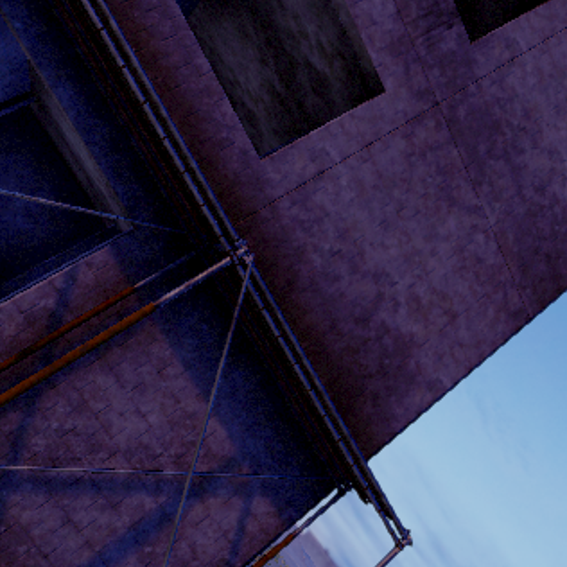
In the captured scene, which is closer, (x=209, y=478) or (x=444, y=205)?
(x=209, y=478)

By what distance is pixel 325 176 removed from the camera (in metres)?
7.91

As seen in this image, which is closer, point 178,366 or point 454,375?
point 178,366

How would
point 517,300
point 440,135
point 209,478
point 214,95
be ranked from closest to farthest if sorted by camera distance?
point 214,95 < point 209,478 < point 440,135 < point 517,300

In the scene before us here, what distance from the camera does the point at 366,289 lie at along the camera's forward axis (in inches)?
328

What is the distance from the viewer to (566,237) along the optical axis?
9686mm

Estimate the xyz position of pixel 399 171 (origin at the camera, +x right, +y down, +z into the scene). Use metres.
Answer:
(1.76, -1.68, 8.32)

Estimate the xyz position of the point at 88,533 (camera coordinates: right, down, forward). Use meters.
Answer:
(-2.26, 2.95, 7.27)

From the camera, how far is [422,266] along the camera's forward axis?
8.63 meters

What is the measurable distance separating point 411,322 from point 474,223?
192 centimetres

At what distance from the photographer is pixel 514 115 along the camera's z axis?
9008 mm

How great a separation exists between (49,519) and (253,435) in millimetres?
2531

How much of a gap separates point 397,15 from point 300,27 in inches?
96.4

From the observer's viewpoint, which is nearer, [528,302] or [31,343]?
[31,343]

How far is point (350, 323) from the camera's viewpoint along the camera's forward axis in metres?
8.28

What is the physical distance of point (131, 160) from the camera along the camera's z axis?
22.9 ft

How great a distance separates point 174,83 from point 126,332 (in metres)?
3.09

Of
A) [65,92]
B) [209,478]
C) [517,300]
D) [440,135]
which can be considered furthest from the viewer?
[517,300]

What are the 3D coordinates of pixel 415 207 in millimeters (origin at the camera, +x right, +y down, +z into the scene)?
(2035, -1168, 8488)

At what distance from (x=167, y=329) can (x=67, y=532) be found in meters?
2.58

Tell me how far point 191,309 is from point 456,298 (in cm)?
419

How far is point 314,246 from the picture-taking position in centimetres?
795

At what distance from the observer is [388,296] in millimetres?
8466
